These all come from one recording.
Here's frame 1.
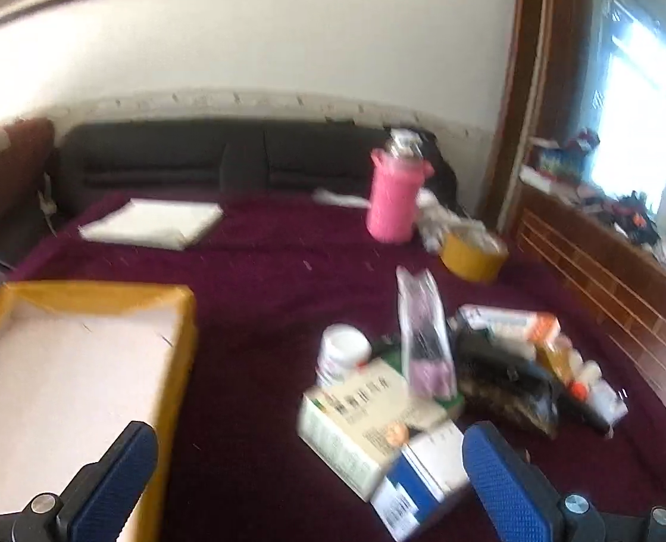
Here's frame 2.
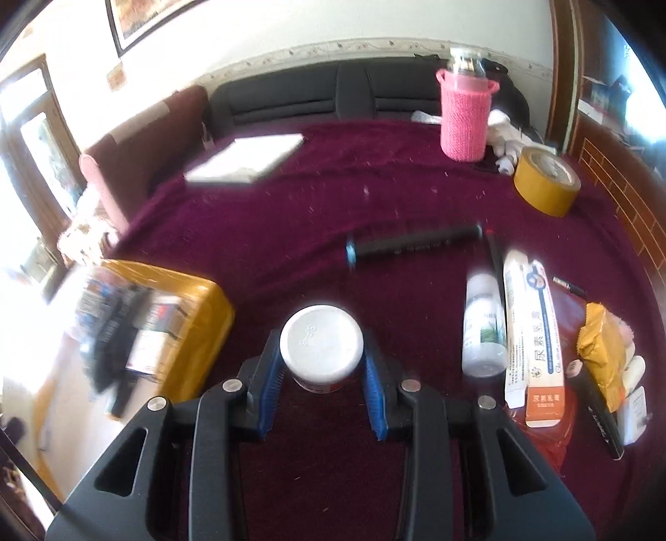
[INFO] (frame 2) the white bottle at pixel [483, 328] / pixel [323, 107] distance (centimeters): 130
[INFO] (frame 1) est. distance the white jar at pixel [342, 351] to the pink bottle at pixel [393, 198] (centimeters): 38
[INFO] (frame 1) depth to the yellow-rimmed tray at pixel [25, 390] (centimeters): 19
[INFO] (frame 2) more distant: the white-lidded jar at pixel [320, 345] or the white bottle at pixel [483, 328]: white bottle
